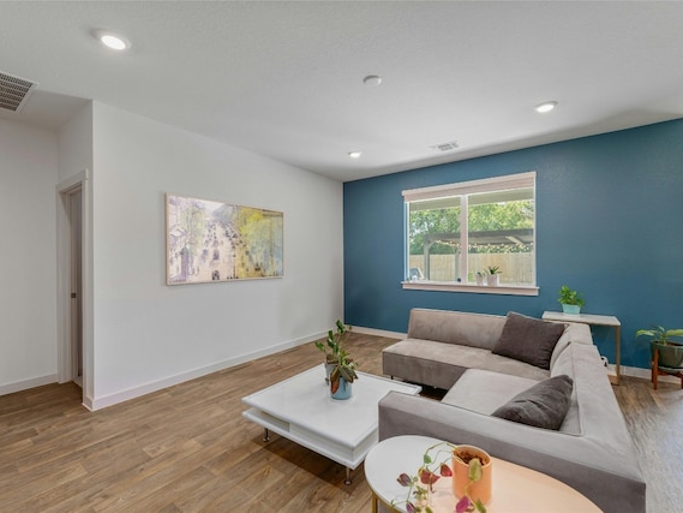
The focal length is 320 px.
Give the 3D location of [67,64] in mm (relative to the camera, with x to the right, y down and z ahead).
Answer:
(-1928, -1350, 2140)

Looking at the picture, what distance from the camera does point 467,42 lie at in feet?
6.75

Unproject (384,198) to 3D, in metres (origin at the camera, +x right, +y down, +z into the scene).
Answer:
(0.71, -0.96, 5.31)

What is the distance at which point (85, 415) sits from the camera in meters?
2.57

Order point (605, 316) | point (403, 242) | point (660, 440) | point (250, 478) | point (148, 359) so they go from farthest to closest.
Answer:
point (403, 242) → point (605, 316) → point (148, 359) → point (660, 440) → point (250, 478)

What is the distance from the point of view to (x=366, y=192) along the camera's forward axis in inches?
217

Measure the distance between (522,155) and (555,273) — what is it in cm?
154

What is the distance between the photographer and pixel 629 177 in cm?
358

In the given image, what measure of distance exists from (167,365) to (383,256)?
3.47 metres

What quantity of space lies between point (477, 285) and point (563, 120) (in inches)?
84.4

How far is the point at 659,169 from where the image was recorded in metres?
3.45

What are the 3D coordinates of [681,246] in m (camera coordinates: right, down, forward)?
(3.44, -0.10, 3.36)

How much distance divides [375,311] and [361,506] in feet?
12.4

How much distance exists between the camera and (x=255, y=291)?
13.5ft

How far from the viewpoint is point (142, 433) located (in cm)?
233

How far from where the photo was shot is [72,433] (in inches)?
90.6

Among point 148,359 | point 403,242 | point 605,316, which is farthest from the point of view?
point 403,242

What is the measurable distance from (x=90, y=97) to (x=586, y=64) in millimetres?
3895

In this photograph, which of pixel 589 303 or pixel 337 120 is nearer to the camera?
pixel 337 120

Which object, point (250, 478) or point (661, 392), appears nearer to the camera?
point (250, 478)

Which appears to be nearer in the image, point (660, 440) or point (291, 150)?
point (660, 440)

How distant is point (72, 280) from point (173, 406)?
1883mm

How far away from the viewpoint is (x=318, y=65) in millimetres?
2249
